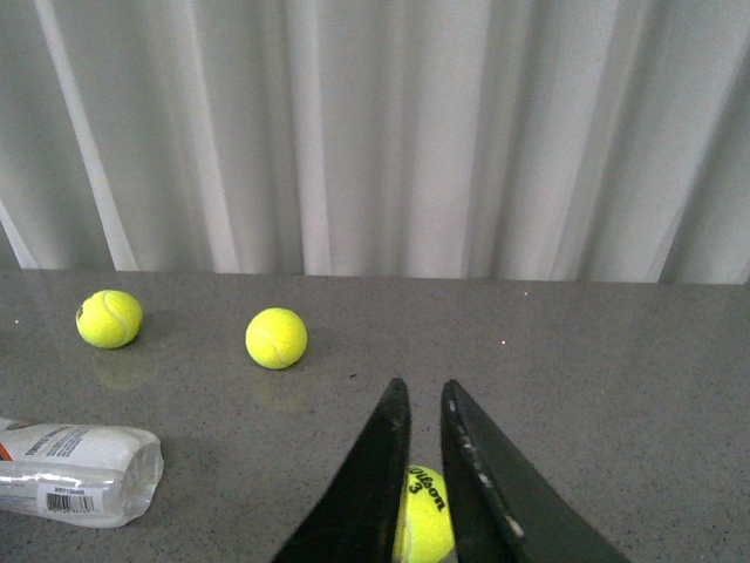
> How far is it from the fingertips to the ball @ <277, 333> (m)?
0.413 m
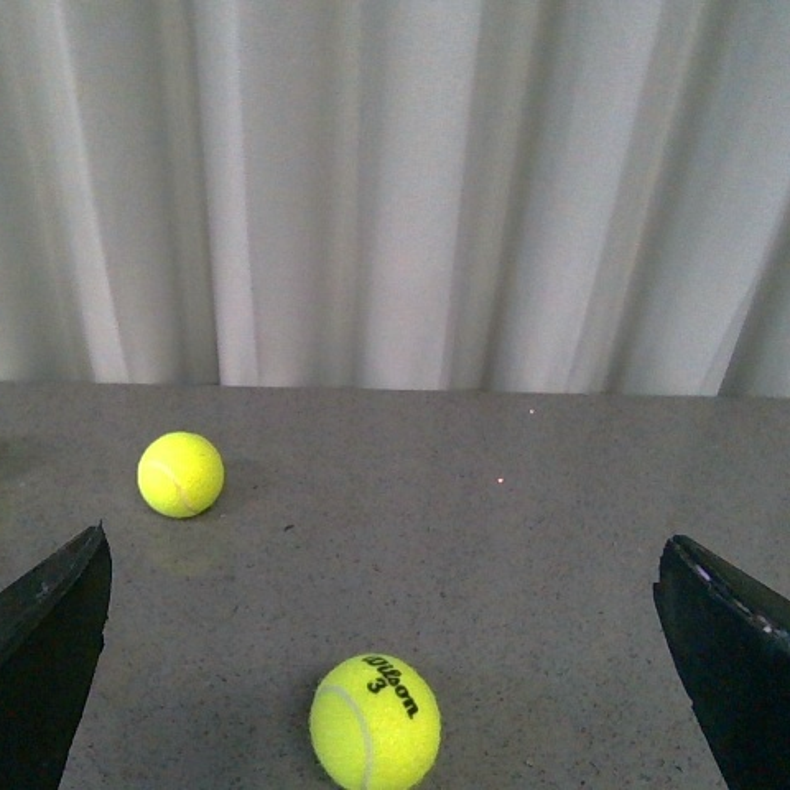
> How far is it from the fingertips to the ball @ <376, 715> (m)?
0.244 m
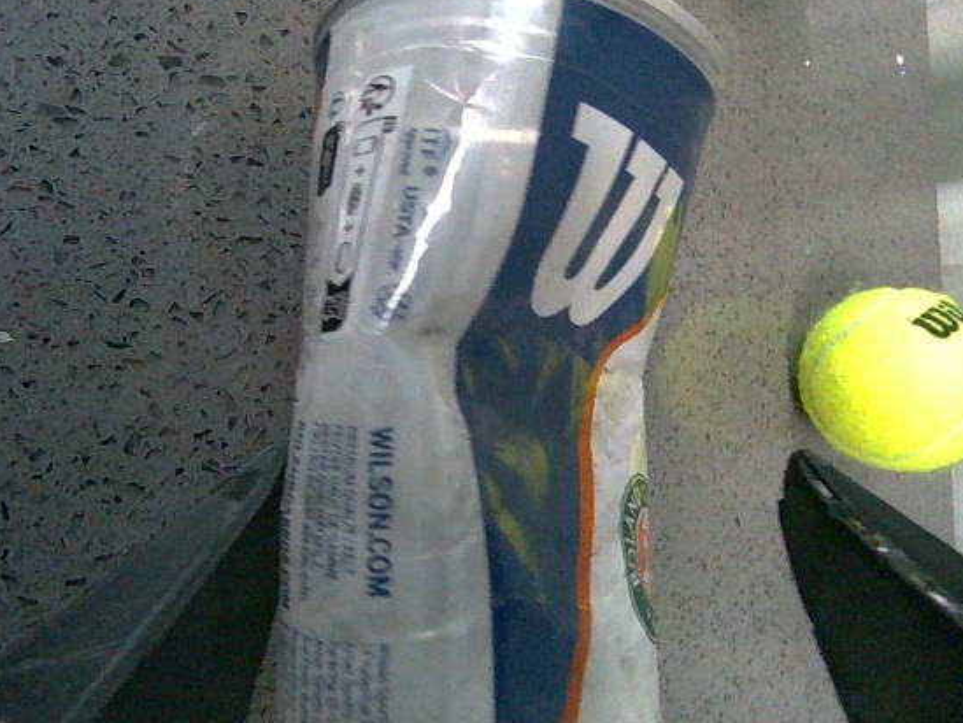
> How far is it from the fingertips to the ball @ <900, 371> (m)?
0.187 m
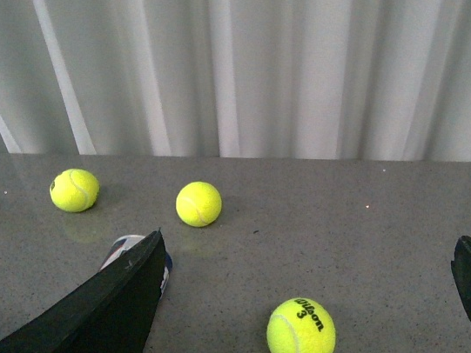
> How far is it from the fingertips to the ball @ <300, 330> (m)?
0.244 m
